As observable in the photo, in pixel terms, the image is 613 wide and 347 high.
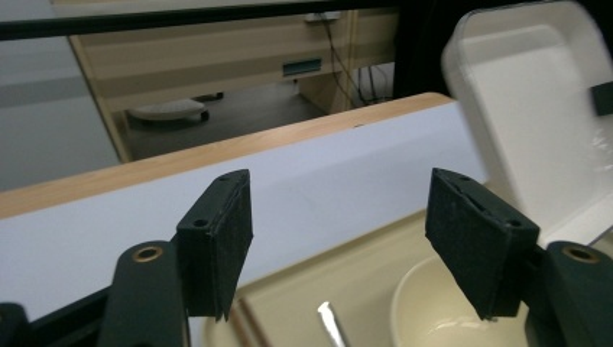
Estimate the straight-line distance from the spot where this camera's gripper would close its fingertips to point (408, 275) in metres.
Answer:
0.117

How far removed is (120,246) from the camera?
308 mm

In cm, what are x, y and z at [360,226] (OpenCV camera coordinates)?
(5.6, 5.6, 33.0)

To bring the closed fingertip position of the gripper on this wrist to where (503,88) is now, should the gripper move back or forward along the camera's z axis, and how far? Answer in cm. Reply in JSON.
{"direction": "forward", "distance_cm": 9.8}

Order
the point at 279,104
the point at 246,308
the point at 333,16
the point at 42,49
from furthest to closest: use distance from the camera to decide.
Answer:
the point at 279,104, the point at 333,16, the point at 42,49, the point at 246,308

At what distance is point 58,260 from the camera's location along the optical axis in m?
0.294

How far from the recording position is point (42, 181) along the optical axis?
1224mm

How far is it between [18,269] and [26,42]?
1091 mm

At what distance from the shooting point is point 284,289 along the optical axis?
0.870 ft

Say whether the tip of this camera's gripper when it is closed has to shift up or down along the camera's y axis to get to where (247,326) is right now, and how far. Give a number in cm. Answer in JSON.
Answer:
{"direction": "down", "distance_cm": 10.9}

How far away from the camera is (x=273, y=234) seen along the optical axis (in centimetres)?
32.1

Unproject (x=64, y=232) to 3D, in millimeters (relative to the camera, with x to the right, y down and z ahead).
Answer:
(-253, 62, 324)

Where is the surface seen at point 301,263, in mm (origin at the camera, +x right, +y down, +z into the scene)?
(-5, 80, 276)

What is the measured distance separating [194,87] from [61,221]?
115.2 cm

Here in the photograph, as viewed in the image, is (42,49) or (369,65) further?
(369,65)

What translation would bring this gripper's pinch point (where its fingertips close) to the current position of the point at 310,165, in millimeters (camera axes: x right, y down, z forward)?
(-6, -17, 310)

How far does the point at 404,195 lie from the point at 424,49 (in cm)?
119.4

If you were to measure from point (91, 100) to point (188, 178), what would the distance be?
1.051 m

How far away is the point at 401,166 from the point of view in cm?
42.0

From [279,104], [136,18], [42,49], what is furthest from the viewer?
[279,104]

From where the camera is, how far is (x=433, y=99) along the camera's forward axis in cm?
65.3

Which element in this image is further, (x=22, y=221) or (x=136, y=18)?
(x=136, y=18)

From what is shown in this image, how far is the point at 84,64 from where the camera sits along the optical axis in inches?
44.31

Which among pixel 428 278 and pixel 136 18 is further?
pixel 136 18

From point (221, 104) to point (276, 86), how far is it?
18.97 inches

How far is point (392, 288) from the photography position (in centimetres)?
26.6

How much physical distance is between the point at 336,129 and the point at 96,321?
1.657 feet
